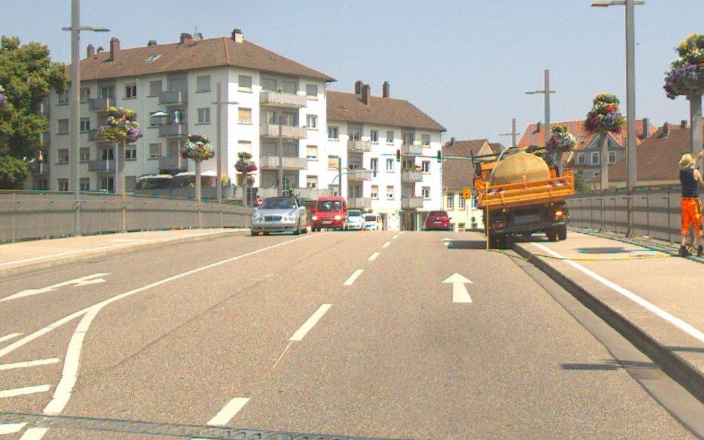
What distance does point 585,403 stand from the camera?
312 inches

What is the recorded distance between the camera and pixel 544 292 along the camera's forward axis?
628 inches

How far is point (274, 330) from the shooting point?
11.6 metres

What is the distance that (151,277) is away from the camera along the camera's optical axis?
1907cm

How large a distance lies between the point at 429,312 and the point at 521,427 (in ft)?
20.2

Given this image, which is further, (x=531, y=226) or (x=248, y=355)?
(x=531, y=226)

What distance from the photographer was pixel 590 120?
33647 millimetres

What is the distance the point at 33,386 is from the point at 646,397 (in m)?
4.58

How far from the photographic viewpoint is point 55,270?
22.1 m

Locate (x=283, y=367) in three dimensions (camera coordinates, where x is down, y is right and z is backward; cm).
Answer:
(117, -57, -932)

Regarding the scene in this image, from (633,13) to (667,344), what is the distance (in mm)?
21267

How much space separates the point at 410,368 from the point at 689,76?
1367cm

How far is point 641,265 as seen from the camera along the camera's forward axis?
1880cm

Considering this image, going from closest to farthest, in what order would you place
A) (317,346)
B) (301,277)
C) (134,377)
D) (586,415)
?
(586,415), (134,377), (317,346), (301,277)

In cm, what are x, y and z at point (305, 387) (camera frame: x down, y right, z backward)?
(121, -35, -848)

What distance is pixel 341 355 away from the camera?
10062 mm

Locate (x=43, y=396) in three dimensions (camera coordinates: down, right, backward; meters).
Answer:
(1.20, -2.20, -8.11)

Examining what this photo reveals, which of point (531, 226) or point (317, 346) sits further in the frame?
point (531, 226)

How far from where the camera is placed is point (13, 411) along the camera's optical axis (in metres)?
7.50

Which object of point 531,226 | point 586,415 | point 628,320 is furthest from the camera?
point 531,226

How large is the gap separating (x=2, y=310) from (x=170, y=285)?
11.6ft

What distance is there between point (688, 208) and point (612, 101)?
45.3ft

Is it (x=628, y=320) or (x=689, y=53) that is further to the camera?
(x=689, y=53)
